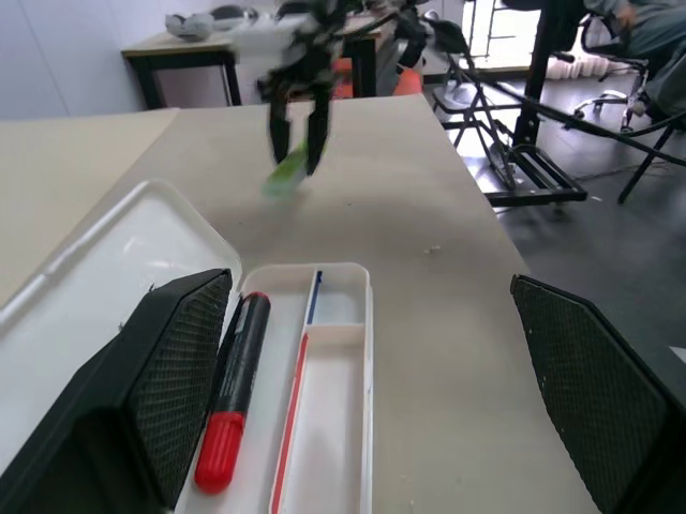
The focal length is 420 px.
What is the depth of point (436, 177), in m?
0.45
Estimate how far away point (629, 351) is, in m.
0.07
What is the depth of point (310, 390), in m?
0.23
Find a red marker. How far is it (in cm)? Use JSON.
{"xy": [215, 466], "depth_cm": 18.8}
